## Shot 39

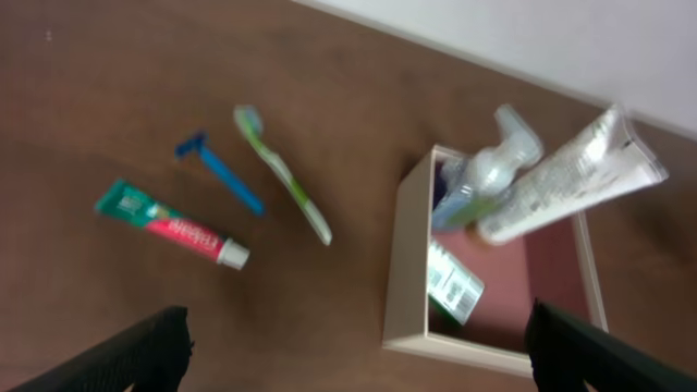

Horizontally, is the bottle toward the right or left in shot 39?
right
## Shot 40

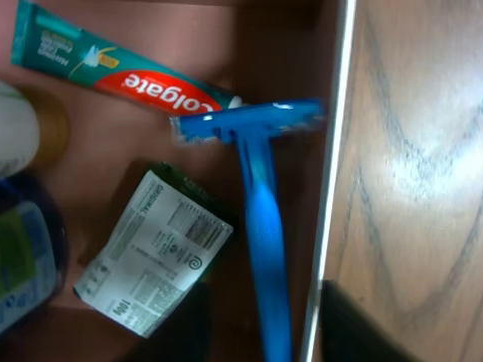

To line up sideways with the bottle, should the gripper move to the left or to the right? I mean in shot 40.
left
